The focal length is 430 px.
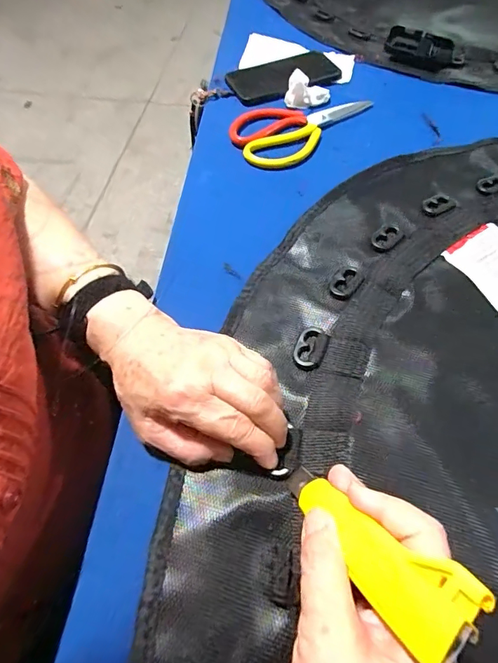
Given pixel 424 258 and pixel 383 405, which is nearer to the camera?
pixel 383 405

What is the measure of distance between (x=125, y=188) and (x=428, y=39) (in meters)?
1.26

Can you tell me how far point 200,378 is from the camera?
0.32m

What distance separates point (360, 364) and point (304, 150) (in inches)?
11.55

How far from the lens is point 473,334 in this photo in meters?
0.39

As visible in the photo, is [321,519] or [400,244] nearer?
[321,519]

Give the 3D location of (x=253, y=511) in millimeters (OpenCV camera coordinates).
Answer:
(6, 124, 335)

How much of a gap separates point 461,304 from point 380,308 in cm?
8.3

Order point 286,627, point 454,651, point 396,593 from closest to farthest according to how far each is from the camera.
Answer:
point 454,651
point 396,593
point 286,627

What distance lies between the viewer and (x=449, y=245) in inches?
17.11

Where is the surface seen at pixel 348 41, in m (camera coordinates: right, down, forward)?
(0.170, -0.495, 0.651)

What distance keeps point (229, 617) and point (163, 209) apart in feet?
4.52

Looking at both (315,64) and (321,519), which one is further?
(315,64)

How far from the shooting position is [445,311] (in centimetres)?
39.9

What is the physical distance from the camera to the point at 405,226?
44.8cm

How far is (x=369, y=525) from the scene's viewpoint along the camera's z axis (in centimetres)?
25.2

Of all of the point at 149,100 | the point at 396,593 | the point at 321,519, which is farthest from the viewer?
the point at 149,100

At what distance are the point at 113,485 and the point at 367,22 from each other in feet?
2.59

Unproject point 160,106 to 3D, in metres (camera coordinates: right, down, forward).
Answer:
(-0.378, -0.972, 1.761)

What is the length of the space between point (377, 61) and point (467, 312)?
0.48 m

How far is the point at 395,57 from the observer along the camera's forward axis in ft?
2.03

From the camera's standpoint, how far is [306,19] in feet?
2.34

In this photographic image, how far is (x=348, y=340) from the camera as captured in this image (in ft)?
1.27
